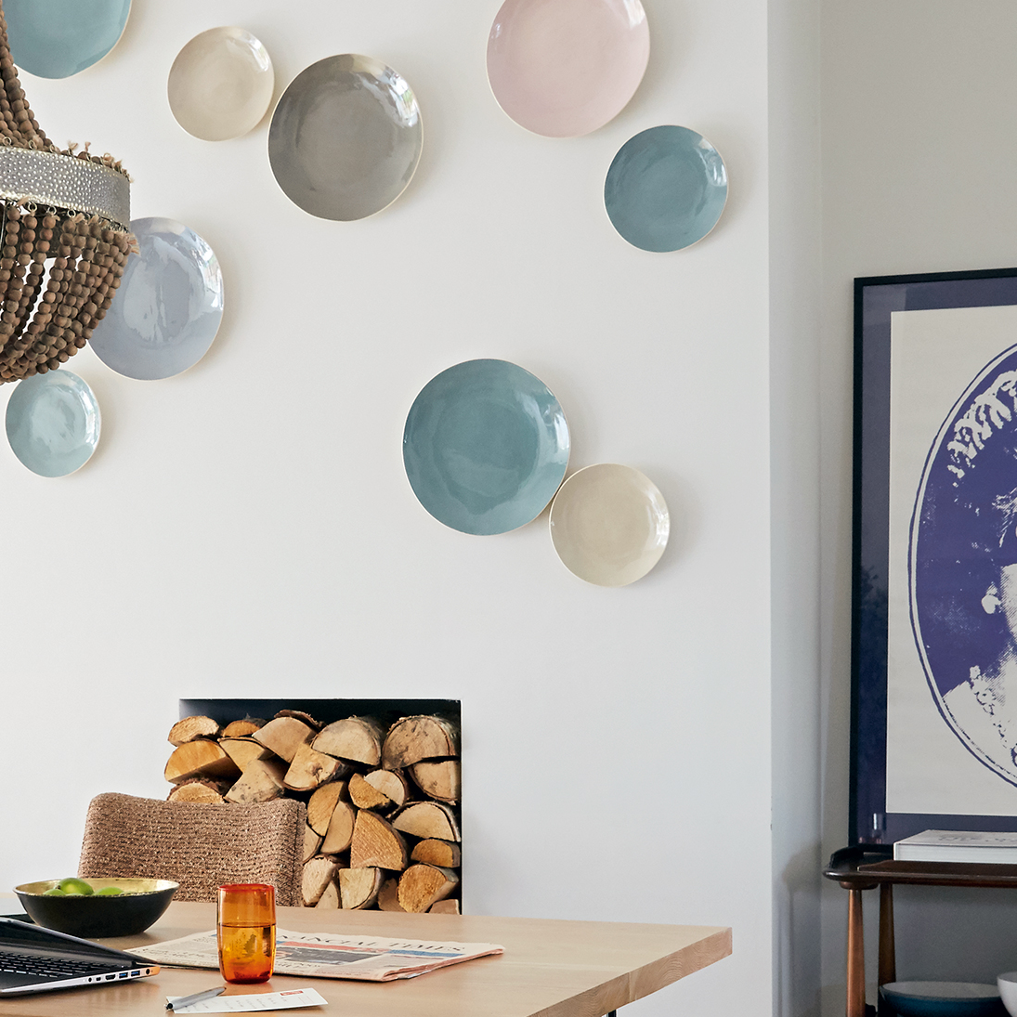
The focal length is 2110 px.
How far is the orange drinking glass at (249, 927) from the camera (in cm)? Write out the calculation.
Edges: (244, 882), (244, 984)
True span ≈ 10.2 cm
Apparent span = 984 - 882 = 102 px
Depth = focal length × true span / apparent span = 2110 × 10.2 / 102 = 211.0 cm
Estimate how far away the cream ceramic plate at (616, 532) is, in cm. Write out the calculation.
Edges: (609, 463), (609, 586)
True span ≈ 20.2 cm
Apparent span = 586 - 463 = 123 px
Depth = focal length × true span / apparent span = 2110 × 20.2 / 123 = 346.5 cm
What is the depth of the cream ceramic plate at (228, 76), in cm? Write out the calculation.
Edges: (221, 26), (221, 140)
True span ≈ 20.3 cm
Apparent span = 140 - 26 = 114 px
Depth = focal length × true span / apparent span = 2110 × 20.3 / 114 = 375.7 cm
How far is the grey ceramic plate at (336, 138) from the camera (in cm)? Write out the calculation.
Edges: (345, 53), (345, 221)
True span ≈ 29.2 cm
Apparent span = 221 - 53 = 168 px
Depth = focal length × true span / apparent span = 2110 × 29.2 / 168 = 366.7 cm
